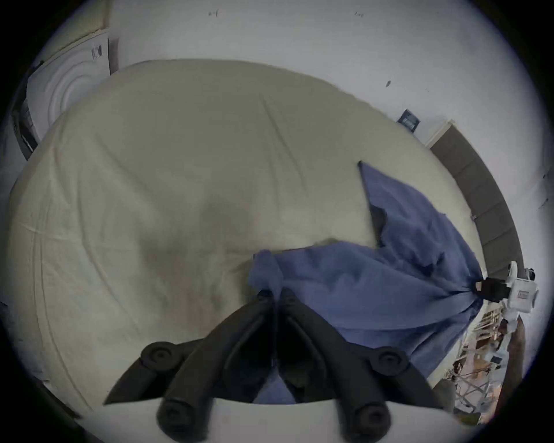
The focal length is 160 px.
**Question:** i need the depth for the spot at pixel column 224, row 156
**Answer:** 17.5 centimeters or so.

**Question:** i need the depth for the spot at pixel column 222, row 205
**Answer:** 14.9 centimeters or so.

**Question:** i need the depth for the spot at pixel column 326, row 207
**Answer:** 18.4 centimeters or so.

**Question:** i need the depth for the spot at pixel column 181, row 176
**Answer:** 14.9 centimeters or so.

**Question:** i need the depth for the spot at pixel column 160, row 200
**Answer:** 13.2 centimeters or so.

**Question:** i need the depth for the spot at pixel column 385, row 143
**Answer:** 37.6 centimeters or so.

